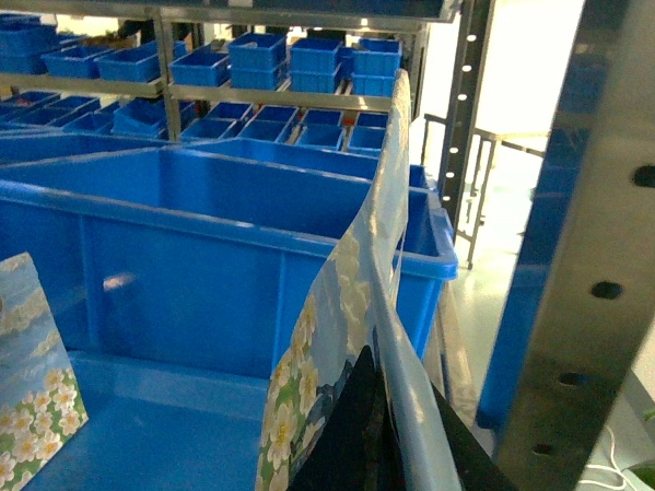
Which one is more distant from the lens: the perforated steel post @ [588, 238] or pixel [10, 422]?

pixel [10, 422]

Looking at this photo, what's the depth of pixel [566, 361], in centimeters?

19.5cm

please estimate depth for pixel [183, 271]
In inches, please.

15.2in

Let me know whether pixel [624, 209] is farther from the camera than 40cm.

no

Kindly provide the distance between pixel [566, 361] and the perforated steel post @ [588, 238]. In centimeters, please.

6.1cm

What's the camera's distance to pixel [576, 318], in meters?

0.185m

